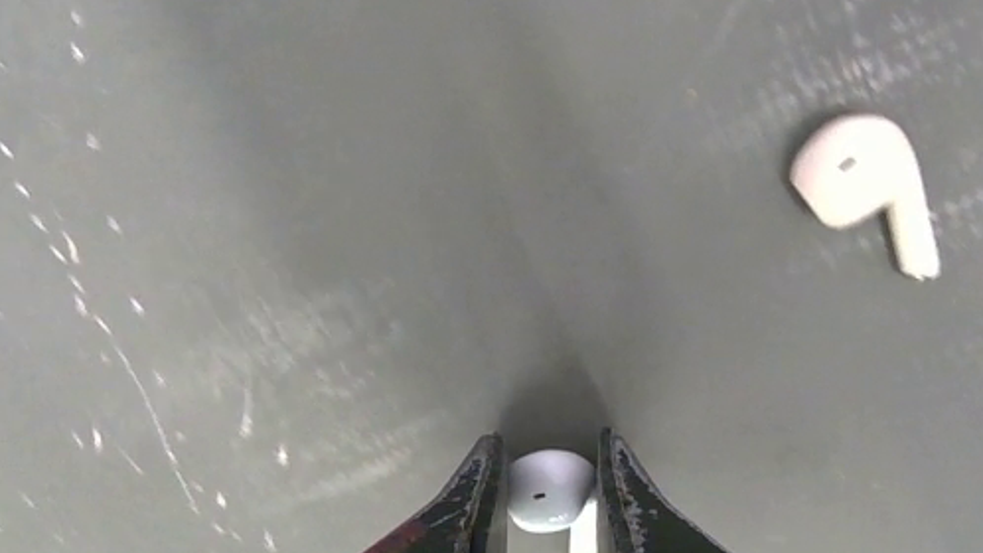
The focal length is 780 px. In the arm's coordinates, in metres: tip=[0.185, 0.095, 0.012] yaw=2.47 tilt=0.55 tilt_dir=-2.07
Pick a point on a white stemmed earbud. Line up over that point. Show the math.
White stemmed earbud: pixel (855, 172)
Where the gripper would land: (556, 453)
Error right in the image: about 0.046 m
Error up in the image: about 0.056 m
Image right, in the arm's axes = (cos(yaw), sin(yaw)) = (cos(2.47), sin(2.47)) = (-0.783, 0.622)
Image up, in the arm's axes = (-sin(yaw), cos(yaw)) = (-0.622, -0.783)
Move = error right * image right + error up * image up = 0.046 * (-0.783, 0.622) + 0.056 * (-0.622, -0.783) = (-0.071, -0.015) m
Target = tip + move = (0.185, 0.095) + (-0.071, -0.015) = (0.114, 0.080) m
Distance to move = sqrt((-0.071)^2 + (-0.015)^2) = 0.073 m
Already lined up (within 0.02 m)? 0.073 >= 0.02, so no
